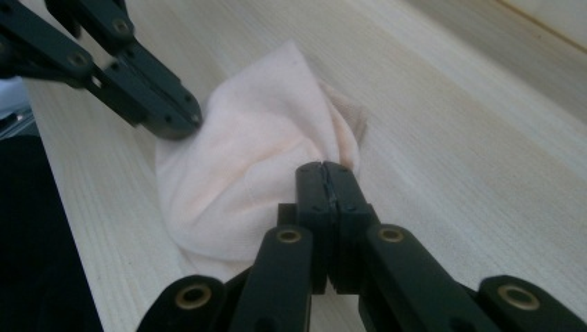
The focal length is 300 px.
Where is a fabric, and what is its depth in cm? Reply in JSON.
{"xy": [276, 127], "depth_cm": 11.7}
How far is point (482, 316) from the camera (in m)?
0.05
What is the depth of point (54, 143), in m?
0.17
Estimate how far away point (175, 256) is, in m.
0.14
